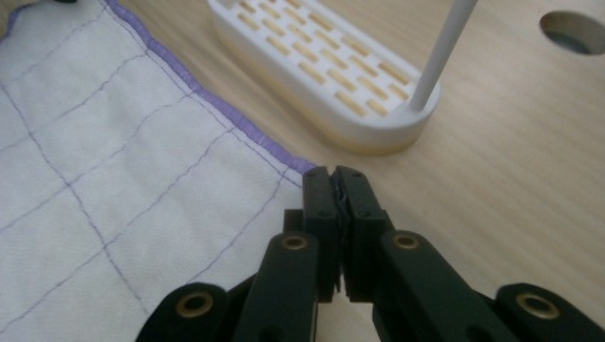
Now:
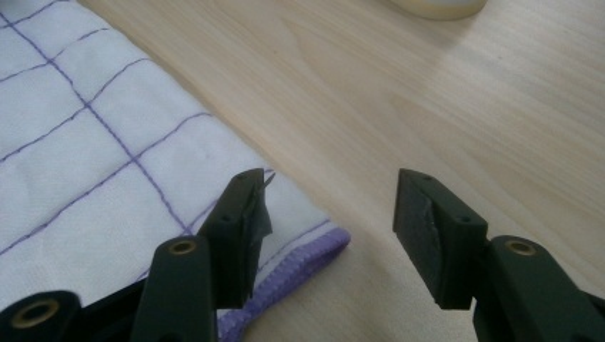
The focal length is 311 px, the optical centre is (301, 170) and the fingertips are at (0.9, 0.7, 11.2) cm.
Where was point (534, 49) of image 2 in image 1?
[466, 202]
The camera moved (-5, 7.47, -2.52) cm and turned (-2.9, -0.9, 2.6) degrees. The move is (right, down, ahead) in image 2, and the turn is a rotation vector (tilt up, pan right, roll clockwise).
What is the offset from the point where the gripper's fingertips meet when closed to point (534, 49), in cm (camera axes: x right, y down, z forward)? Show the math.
Match in image 1: (466, 202)
Lens distortion: small
Without the rotation = (466, 202) rotated by (2.9, 0.9, -2.6) degrees = (473, 179)
Parallax in y = 179 - 49 = 130 px
Pixels from centre = 179 - 170 = 9 px
Depth = (focal length · move down - pixels from centre · move ahead) / parallax = (311 · 7.47 - 9 · (-2.52)) / 130 = (2323.17 - (-22.68)) / 130 = 2345.85 / 130 = 18.0 cm
Right of the camera = (x - centre x) · depth / focal length = (534 - 301) · 18.0 / 311 = 13.5 cm
Down from the camera = (y - centre y) · depth / focal length = (49 - 170) · 18.0 / 311 = -7.0 cm
From the fingertips = (right, down, depth) - fingertips = (13.5, -7.0, 18.0) - (0.9, 0.7, 11.2) = (12.6, -7.7, 6.8) cm
Would the fingertips close on that exact spot? no
